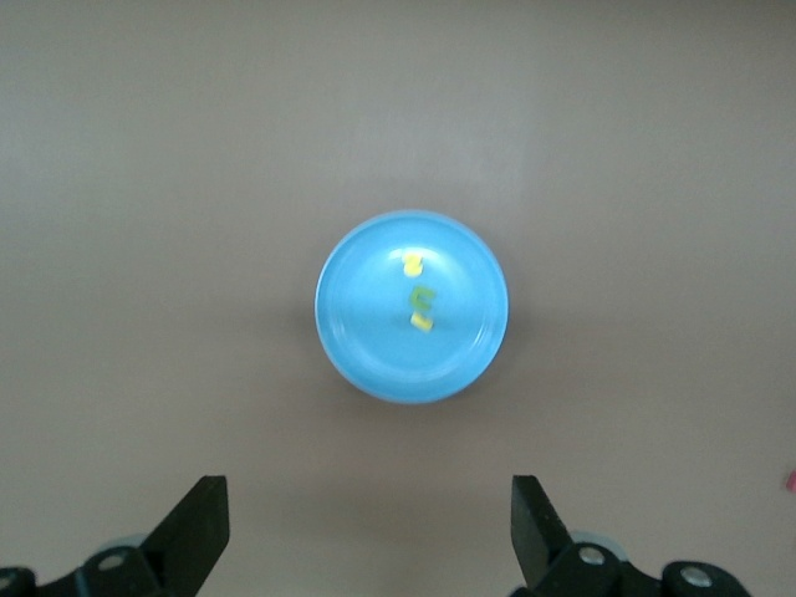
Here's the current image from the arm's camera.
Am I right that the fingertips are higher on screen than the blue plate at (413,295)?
No.
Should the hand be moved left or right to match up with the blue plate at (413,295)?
Easy: right.
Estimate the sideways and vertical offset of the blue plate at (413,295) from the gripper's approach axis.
Go 2.2 cm right and 4.1 cm up.
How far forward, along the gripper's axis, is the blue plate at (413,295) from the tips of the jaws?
Looks like 34.6 cm.
